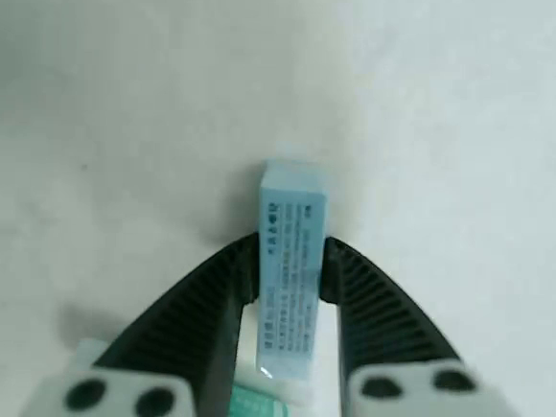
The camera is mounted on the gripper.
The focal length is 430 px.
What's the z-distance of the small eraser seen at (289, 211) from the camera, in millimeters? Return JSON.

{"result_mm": 120}

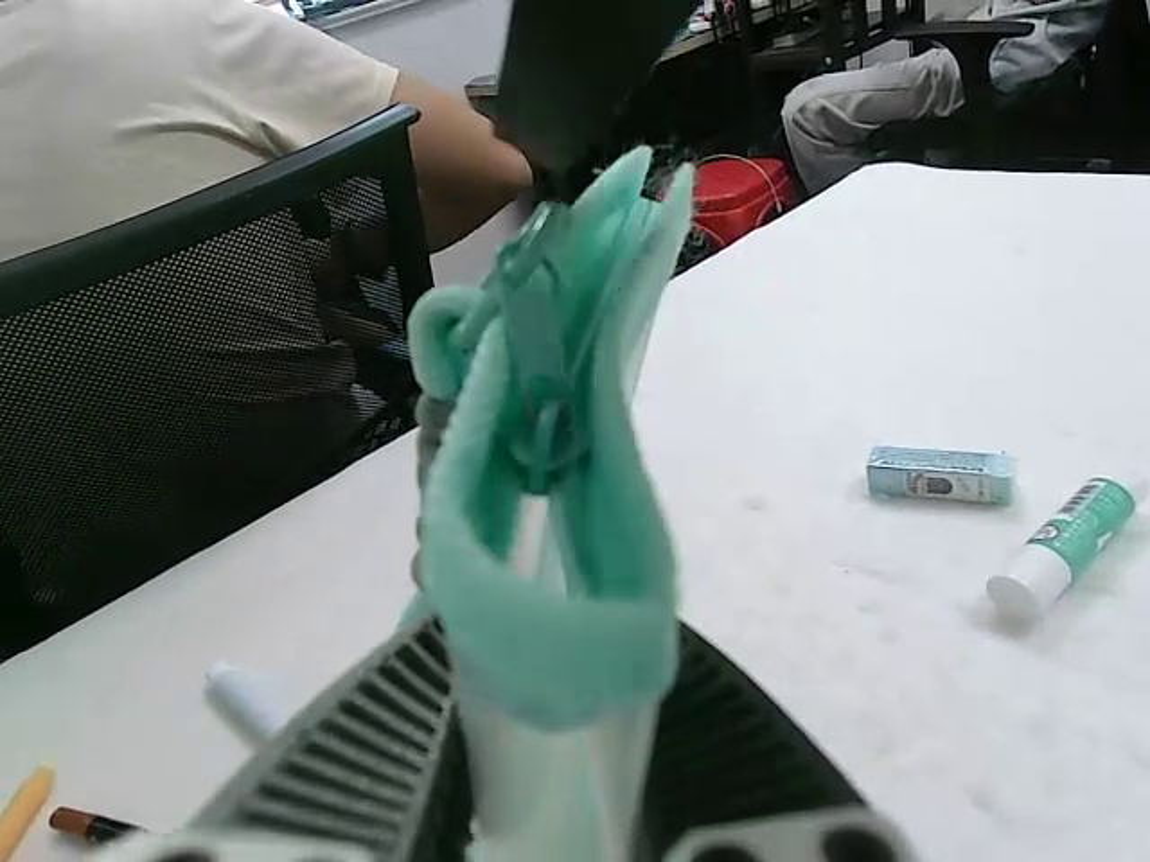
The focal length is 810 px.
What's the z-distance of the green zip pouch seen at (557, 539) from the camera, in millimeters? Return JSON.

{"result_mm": 107}

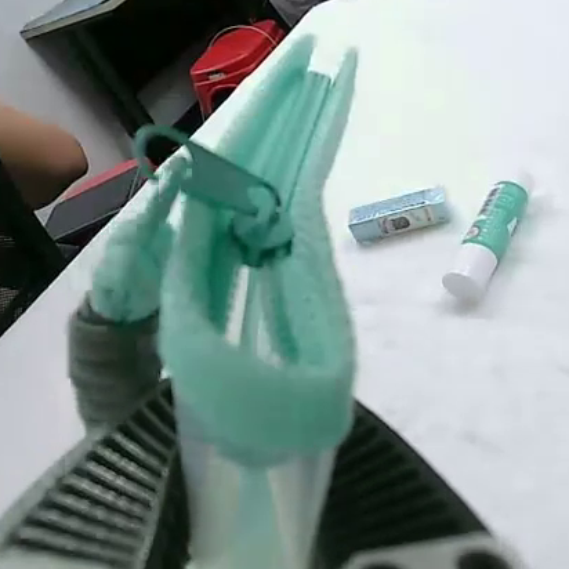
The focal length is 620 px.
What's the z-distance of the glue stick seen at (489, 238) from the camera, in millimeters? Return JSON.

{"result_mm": 299}

